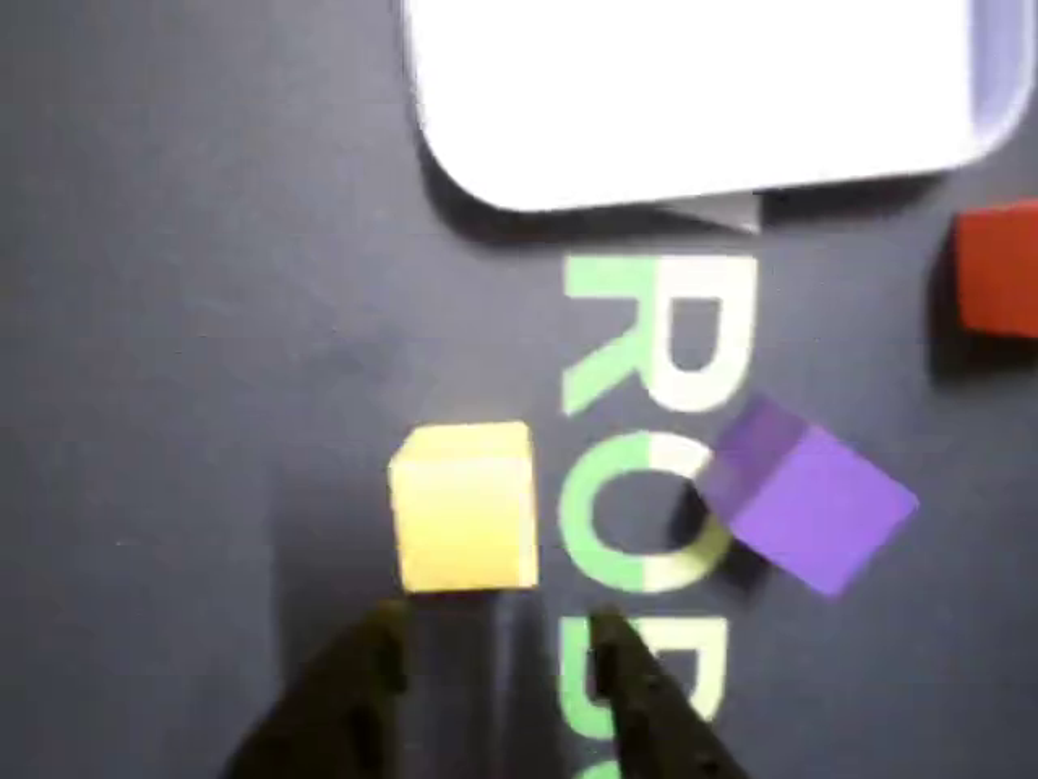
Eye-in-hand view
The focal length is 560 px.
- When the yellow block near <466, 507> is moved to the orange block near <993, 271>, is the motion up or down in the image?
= up
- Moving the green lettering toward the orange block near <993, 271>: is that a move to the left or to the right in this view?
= right
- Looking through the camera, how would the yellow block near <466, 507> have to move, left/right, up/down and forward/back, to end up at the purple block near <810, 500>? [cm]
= right 7; up 0; forward 0
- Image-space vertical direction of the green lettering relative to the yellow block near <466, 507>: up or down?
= up
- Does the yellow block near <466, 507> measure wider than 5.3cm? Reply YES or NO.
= NO
